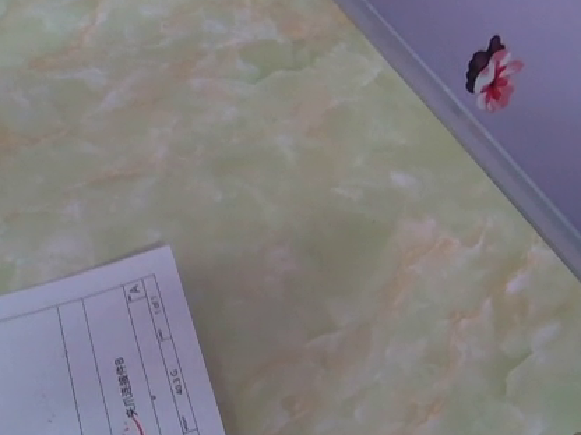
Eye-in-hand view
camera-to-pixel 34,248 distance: 21.8 centimetres
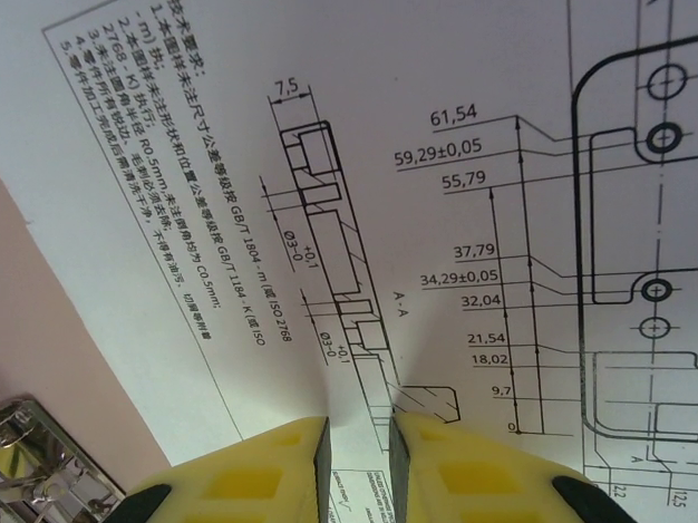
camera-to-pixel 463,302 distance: 7.4 centimetres
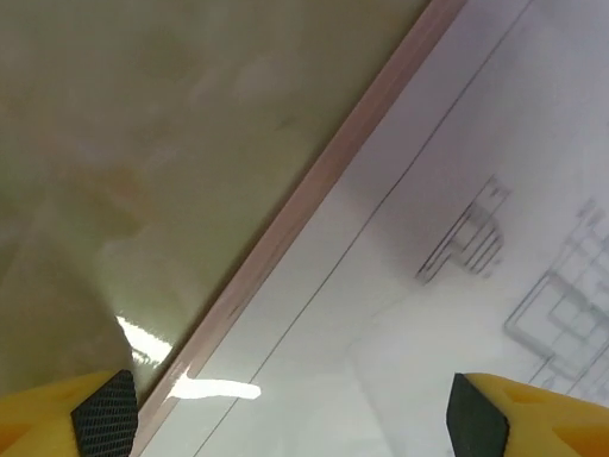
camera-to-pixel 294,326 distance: 10.5 centimetres
